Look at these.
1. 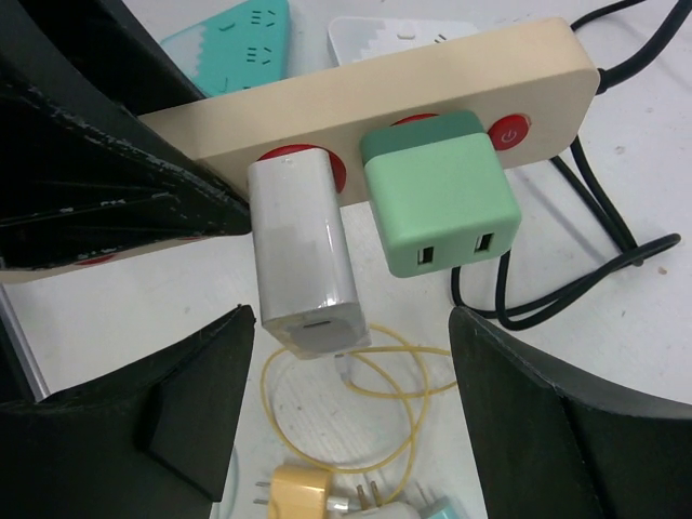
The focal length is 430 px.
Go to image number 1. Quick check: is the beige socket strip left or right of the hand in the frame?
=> right
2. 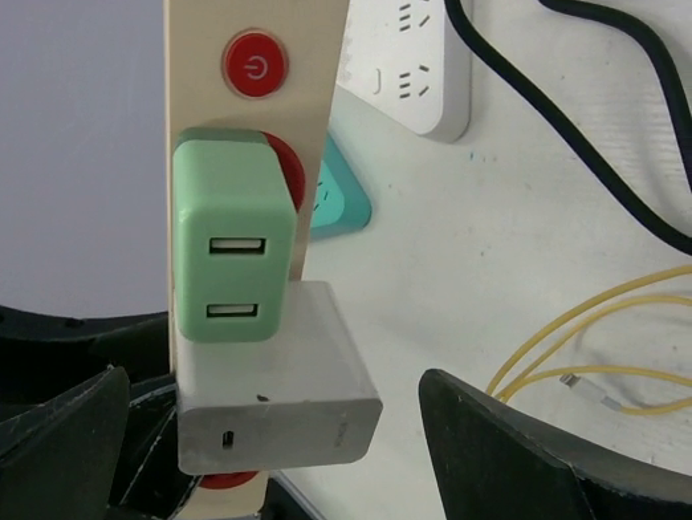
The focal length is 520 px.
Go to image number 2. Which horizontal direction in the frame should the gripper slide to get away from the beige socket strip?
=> right
